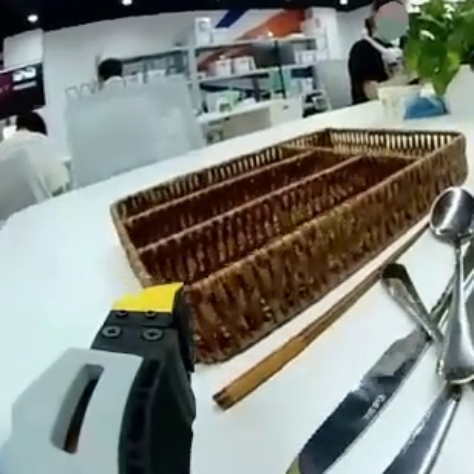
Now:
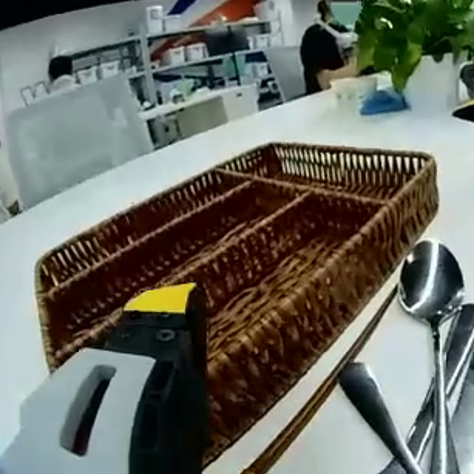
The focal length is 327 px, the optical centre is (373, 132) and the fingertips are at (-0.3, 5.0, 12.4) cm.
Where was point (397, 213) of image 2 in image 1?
[432, 167]
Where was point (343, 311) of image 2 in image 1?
[386, 229]
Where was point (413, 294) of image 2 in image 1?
[439, 220]
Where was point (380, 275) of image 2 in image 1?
[416, 212]
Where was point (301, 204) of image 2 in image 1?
[355, 162]
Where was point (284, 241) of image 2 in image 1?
[339, 189]
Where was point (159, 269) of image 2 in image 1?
[228, 209]
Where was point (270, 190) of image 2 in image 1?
[328, 158]
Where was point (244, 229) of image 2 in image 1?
[304, 180]
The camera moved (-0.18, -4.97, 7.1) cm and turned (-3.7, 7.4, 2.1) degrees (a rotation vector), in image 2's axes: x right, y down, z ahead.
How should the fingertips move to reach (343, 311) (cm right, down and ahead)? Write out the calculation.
In image 1: (386, 229)
Lens distortion: too large to triangulate
Depth by eye: about 18.1 cm
Right of the camera: about -1.8 cm
Down from the camera: about 11.1 cm
From the fingertips = (right, down, depth) - fingertips = (-1.8, 11.1, 18.1) - (-0.3, 5.0, 12.4) = (-1.5, 6.1, 5.7) cm
Between the fingers? no
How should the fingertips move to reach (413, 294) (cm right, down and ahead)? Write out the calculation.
In image 1: (439, 220)
Lens distortion: too large to triangulate
Depth by eye: about 18.8 cm
Right of the camera: about 2.5 cm
Down from the camera: about 10.3 cm
From the fingertips = (right, down, depth) - fingertips = (2.5, 10.3, 18.8) - (-0.3, 5.0, 12.4) = (2.8, 5.3, 6.4) cm
Between the fingers? no
